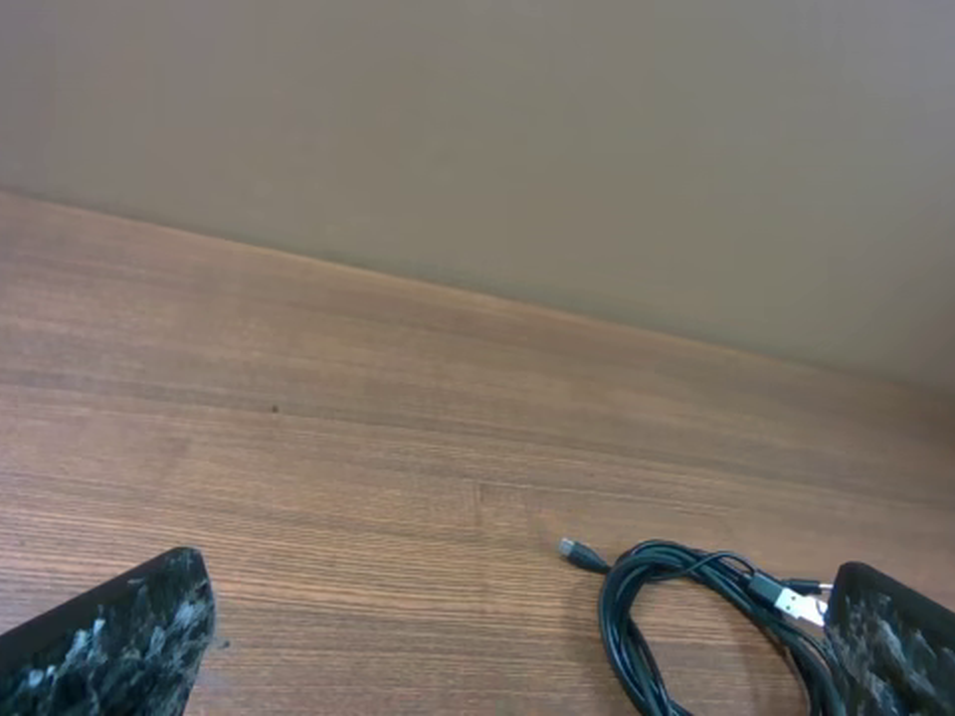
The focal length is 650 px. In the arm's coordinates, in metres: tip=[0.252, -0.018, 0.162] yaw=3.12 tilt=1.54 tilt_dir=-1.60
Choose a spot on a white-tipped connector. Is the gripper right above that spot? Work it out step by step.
White-tipped connector: at (800, 603)
Where the gripper would land: below the picture
Error right in the picture ≈ 0.210 m
Error up in the picture ≈ 0.190 m
Picture right, in the arm's axes = (cos(yaw), sin(yaw)) = (cos(3.12), sin(3.12)) = (-1.000, 0.022)
Picture up, in the arm's axes = (-sin(yaw), cos(yaw)) = (-0.022, -1.000)
Move = error right × picture right + error up × picture up = 0.210 × (-1.000, 0.022) + 0.190 × (-0.022, -1.000) = (-0.214, -0.185) m
Target = tip + move = (0.252, -0.018) + (-0.214, -0.185) = (0.038, -0.203) m
Length of the move = √((-0.214)² + (-0.185)²) = 0.283 m
Lined up (within 0.02 m)? 0.283 ≥ 0.02, so no
